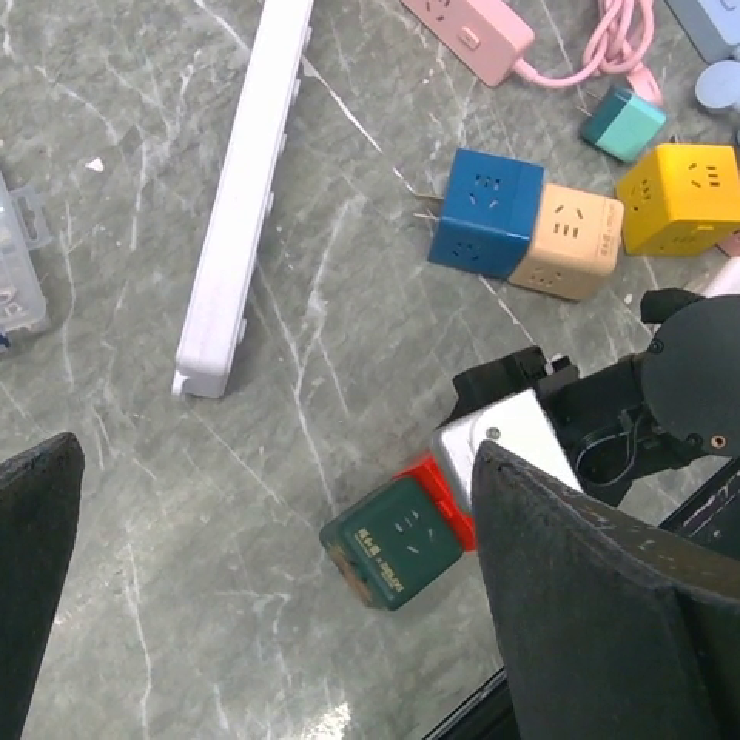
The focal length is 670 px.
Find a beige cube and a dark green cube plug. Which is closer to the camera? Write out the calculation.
Beige cube: pixel (571, 258), depth ≈ 43.0 cm
Dark green cube plug: pixel (389, 540), depth ≈ 37.0 cm
Comparison: 37.0 < 43.0
Closer: dark green cube plug
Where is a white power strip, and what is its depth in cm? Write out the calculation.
Position in the image: (244, 199)
Opposite edges: (217, 191), (269, 204)
Size in the image = sqrt((269 - 217)^2 + (204 - 191)^2) = 54 px
Real size ≈ 3.1 cm
Depth = focal length * real size / size in the image = 670 * 3.1 / 54 = 38.5 cm
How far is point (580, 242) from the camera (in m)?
0.43
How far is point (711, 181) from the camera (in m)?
0.46
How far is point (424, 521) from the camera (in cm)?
37.6
